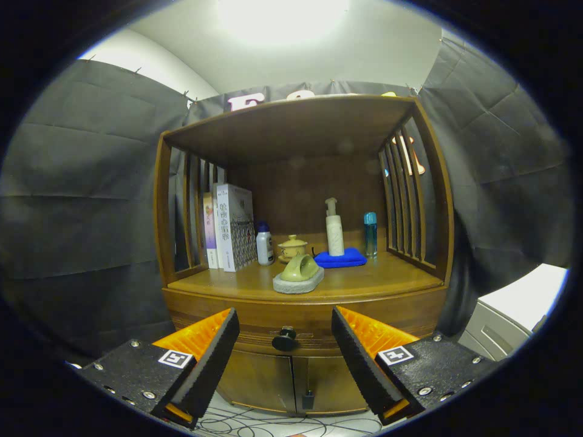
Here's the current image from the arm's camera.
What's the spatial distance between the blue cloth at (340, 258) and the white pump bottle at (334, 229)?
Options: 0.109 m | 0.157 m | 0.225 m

0.109 m

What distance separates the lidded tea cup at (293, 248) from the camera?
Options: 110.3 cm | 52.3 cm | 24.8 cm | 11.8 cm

52.3 cm

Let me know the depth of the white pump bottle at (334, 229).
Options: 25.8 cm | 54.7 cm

54.7 cm

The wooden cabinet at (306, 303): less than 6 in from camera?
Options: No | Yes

No

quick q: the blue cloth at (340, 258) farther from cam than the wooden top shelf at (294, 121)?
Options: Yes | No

Yes

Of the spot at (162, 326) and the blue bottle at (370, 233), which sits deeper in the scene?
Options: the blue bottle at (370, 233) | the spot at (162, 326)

the spot at (162, 326)

